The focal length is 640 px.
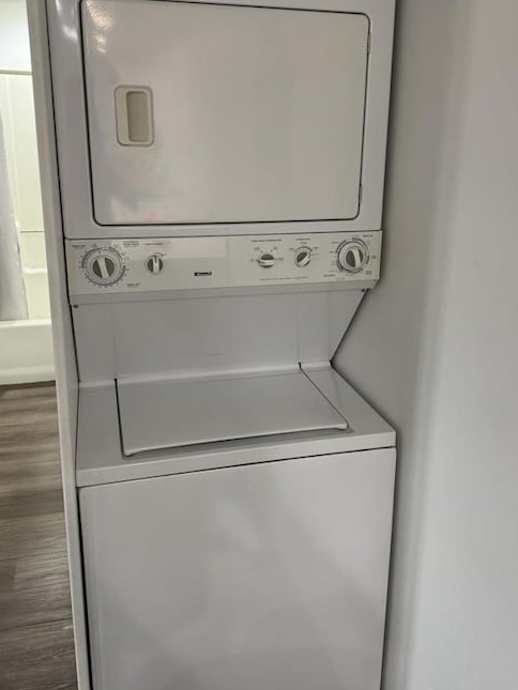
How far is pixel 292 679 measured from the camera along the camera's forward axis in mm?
1572

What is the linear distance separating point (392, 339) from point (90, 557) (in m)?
0.81

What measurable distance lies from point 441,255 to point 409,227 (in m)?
0.16

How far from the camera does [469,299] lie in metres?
1.17

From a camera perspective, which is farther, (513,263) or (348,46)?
(348,46)

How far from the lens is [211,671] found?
1.50 meters

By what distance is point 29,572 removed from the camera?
92.7 inches

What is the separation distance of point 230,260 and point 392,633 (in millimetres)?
1000

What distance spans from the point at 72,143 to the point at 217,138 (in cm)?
30

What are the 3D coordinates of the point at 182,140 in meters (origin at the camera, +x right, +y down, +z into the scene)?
(-0.16, -0.43, 1.33)

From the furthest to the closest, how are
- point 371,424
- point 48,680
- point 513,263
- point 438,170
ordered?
point 48,680, point 371,424, point 438,170, point 513,263

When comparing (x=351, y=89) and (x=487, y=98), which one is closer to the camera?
(x=487, y=98)

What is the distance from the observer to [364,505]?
147 cm

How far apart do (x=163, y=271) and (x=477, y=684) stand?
40.5 inches

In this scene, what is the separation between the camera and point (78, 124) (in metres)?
1.27

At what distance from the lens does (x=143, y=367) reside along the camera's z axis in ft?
5.41

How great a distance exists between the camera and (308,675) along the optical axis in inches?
62.3

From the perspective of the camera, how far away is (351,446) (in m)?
1.42

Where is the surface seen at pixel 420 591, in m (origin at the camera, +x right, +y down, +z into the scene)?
(0.36, 0.55, 1.46)

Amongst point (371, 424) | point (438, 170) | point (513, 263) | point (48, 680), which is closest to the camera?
point (513, 263)

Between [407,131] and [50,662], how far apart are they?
1819 millimetres

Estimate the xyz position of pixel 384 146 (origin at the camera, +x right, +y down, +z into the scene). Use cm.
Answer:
(29, -46, 144)

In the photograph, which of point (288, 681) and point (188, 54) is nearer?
point (188, 54)
